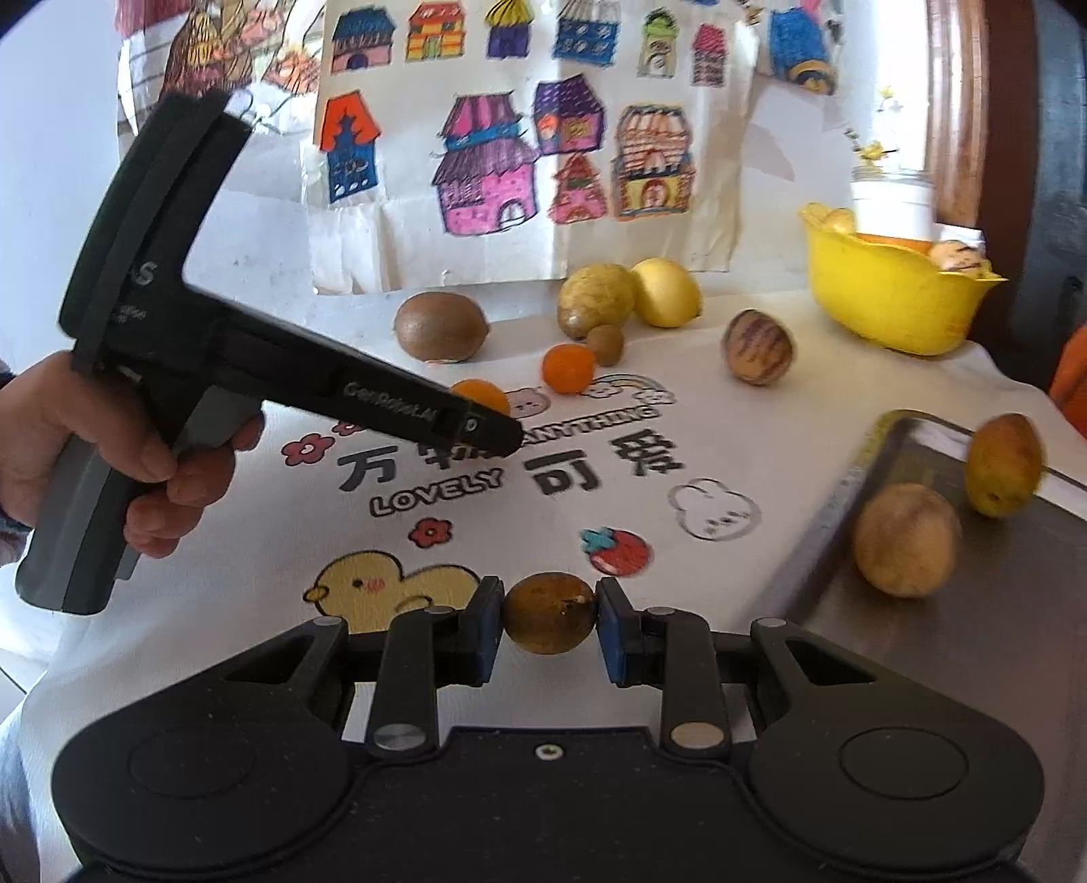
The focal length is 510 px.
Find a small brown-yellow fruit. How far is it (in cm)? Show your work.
Location: (549, 612)
Edges: (549, 572), (549, 655)
Apparent span = 655 - 572 = 83 px
True span: about 2.1 cm
Distance = focal length * true span / apparent span = 510 * 2.1 / 83 = 12.9 cm
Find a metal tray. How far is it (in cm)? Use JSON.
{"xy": [952, 646], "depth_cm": 14.7}
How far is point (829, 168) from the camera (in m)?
0.403
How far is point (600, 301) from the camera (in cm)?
33.9
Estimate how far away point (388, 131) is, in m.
0.281
